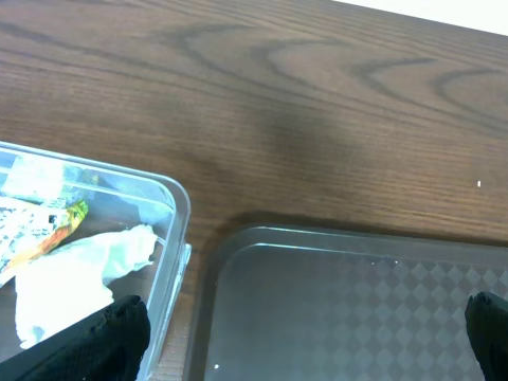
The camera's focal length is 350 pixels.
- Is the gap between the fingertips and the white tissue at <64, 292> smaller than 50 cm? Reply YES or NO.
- YES
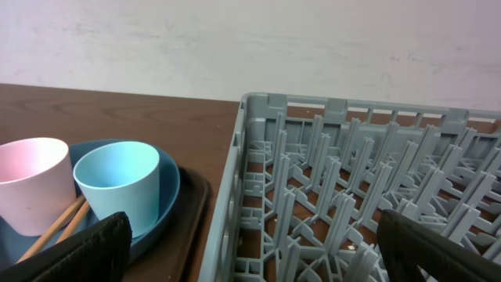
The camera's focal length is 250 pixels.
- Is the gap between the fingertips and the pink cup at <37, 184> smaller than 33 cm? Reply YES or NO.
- YES
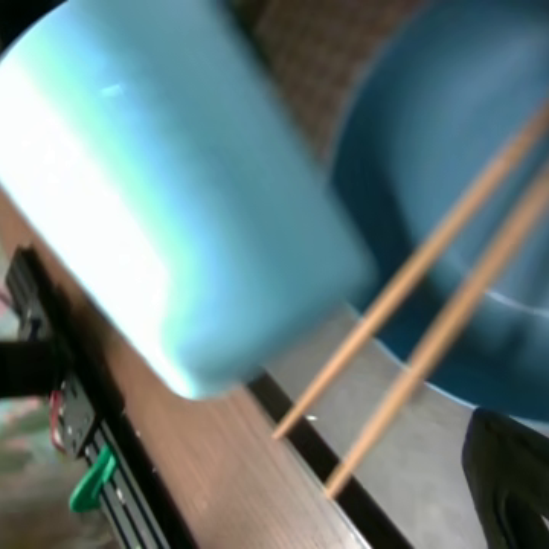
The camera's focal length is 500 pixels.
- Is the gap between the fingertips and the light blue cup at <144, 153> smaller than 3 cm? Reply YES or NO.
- NO
